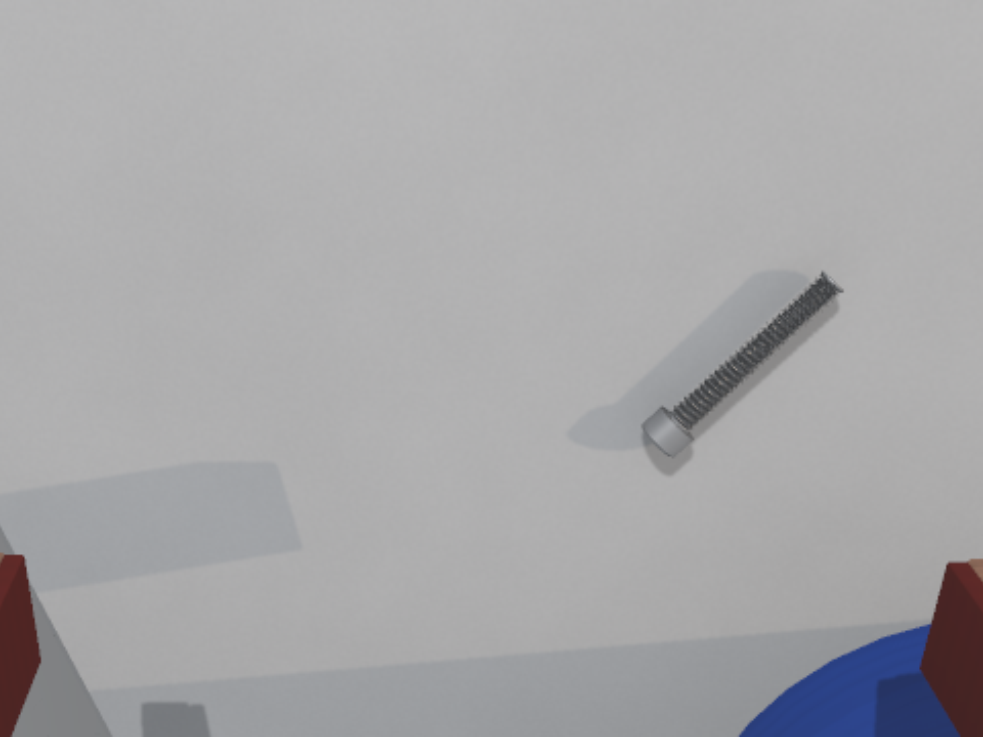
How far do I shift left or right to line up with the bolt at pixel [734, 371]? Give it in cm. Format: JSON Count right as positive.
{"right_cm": 3.6}
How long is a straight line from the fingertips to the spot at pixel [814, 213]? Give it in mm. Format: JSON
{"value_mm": 71}
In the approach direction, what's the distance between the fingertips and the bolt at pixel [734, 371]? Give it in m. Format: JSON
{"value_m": 0.041}
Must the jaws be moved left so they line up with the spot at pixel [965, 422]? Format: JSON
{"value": false}
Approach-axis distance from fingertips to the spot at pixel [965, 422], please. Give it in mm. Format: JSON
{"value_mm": 42}
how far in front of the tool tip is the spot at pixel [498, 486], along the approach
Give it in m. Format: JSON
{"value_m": 0.045}
